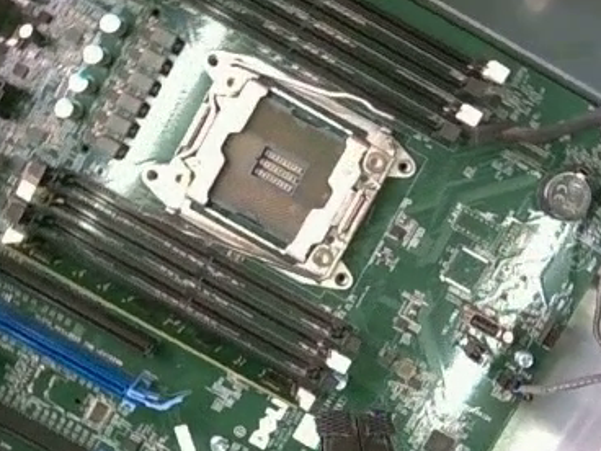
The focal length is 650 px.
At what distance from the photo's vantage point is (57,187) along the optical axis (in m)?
0.282

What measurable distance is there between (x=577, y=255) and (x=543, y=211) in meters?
0.025

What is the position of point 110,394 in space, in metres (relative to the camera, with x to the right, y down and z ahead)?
(-0.086, 0.077, 0.294)

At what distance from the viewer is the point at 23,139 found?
0.289 meters

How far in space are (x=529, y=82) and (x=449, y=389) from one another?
140mm

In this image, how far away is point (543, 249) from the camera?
0.918 ft

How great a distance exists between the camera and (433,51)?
27.3 cm

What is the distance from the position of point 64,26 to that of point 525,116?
0.206 metres

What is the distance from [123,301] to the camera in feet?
0.939

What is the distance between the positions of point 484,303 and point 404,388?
5.2 cm

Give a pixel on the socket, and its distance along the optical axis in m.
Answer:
(270, 167), 0.282 m

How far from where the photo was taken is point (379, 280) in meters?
0.284

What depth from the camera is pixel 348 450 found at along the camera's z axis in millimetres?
130

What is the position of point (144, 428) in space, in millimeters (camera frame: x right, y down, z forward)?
(-71, 93, 294)

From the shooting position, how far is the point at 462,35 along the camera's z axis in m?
0.277
